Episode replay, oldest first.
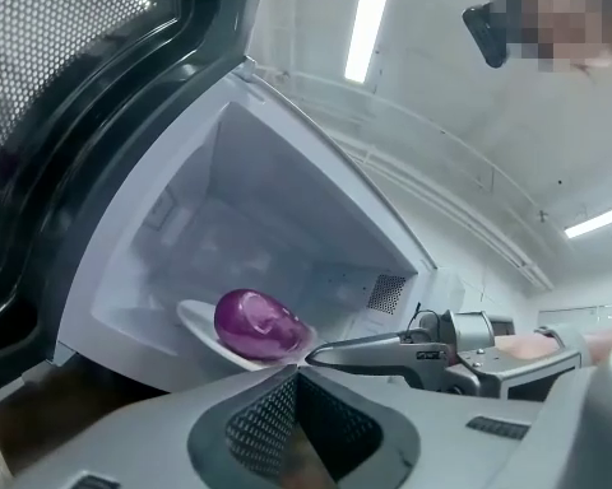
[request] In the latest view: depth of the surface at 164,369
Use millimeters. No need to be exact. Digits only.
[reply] 92
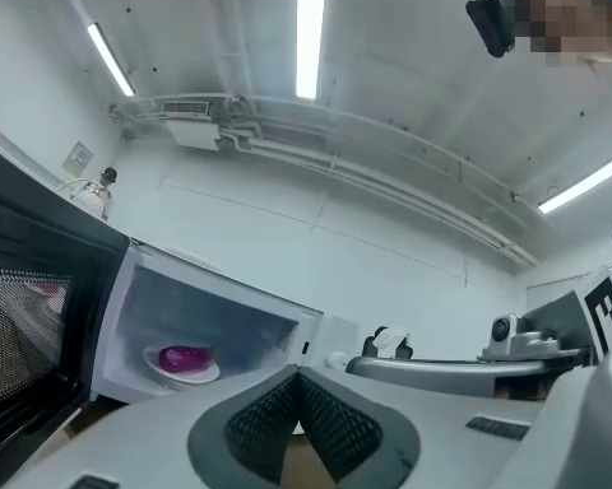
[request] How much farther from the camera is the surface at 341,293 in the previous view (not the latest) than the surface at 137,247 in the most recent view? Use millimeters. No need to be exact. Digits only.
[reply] 117
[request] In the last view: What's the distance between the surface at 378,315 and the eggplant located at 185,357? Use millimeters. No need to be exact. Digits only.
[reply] 2291
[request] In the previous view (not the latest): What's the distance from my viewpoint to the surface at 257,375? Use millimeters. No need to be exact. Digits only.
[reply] 83
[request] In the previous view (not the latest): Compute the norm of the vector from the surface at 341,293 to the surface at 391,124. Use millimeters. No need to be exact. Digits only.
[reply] 2623
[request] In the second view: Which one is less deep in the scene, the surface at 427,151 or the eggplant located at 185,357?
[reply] eggplant located at 185,357
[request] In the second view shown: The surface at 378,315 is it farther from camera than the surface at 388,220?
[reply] no
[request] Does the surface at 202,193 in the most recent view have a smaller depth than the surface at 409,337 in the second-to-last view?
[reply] no
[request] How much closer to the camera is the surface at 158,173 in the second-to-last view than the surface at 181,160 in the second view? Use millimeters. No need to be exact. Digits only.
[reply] 2795
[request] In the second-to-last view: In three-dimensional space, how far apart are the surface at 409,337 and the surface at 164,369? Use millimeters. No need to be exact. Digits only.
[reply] 185
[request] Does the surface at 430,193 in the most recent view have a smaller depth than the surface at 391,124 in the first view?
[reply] no
